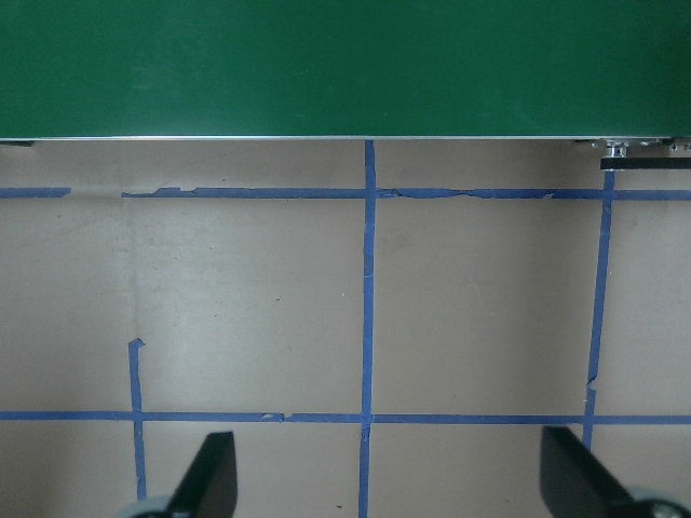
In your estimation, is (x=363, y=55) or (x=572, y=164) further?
(x=572, y=164)

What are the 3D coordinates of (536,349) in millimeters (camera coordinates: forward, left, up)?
(527, -197, -96)

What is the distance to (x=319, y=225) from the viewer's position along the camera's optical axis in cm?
50.8

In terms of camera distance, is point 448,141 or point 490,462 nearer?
point 448,141

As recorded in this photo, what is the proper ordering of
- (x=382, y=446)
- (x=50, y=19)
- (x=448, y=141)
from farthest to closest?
(x=382, y=446) → (x=448, y=141) → (x=50, y=19)

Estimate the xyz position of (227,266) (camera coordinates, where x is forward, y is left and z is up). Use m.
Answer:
(0.515, 0.126, -0.008)

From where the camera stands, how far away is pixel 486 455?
546mm

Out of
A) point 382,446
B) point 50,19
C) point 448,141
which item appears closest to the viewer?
point 50,19

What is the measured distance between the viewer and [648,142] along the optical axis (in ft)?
1.43

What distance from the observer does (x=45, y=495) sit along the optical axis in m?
0.56

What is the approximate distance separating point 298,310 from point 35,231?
0.28m

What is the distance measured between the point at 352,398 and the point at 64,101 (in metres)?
0.39

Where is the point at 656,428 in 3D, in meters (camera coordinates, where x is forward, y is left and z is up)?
(0.541, -0.334, -0.186)

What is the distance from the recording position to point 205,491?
0.380 ft

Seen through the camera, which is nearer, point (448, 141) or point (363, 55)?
point (363, 55)

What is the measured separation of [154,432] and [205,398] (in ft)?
0.23

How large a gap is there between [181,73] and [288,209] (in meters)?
0.16

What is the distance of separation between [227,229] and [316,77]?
0.597 ft

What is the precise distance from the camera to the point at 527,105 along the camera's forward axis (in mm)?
418

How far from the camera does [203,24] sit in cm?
40.7

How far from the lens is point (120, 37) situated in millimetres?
408

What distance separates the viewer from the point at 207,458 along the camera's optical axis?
0.13 m

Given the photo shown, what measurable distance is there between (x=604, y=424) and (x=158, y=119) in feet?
1.78
